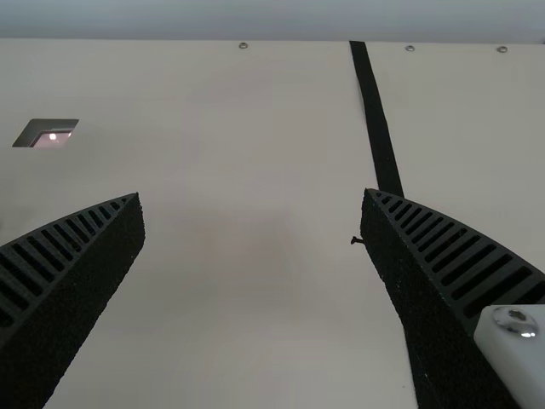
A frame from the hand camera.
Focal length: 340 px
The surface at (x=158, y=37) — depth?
57.3 cm or so.

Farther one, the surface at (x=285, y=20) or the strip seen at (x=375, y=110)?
It's the surface at (x=285, y=20).

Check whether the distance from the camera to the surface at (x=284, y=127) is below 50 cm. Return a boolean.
True

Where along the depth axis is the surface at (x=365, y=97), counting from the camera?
Approximately 43.5 cm.

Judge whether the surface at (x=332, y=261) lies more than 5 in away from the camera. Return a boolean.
True

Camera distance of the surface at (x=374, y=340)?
Approximately 25.6 cm.

